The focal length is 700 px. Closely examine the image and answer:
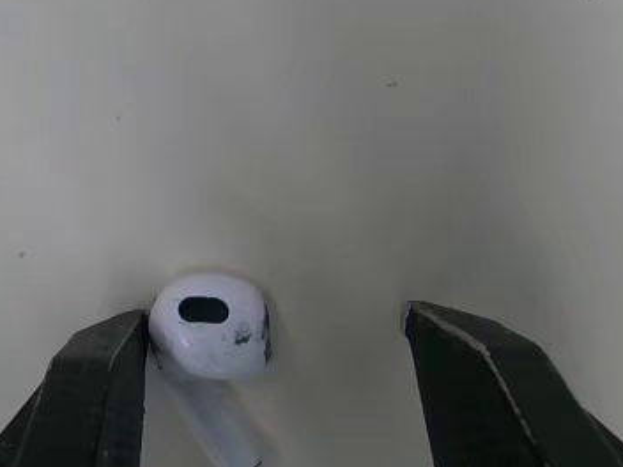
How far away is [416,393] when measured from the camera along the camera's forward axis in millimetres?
108

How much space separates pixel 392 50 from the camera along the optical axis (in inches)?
3.73

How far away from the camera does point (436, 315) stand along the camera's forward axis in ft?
0.32

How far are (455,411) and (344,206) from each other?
3.1 centimetres

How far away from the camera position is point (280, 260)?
9.9 cm

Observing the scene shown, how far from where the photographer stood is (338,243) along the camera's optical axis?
10.0 centimetres

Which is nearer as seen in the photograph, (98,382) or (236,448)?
(98,382)

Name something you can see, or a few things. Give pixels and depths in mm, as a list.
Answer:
- earbud [209,328]: 96 mm

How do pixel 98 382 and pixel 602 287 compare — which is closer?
pixel 98 382

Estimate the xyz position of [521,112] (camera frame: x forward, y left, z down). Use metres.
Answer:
(0.099, -0.028, -0.017)

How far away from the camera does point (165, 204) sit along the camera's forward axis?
0.10m

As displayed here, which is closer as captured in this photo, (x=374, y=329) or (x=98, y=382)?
(x=98, y=382)

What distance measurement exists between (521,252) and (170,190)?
5.1 centimetres

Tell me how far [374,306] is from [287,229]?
0.058 ft

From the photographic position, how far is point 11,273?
0.10 metres

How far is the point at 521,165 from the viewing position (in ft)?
0.33

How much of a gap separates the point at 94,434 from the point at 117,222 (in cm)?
3.6

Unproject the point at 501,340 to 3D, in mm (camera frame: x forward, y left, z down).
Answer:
(88, -23, 13)
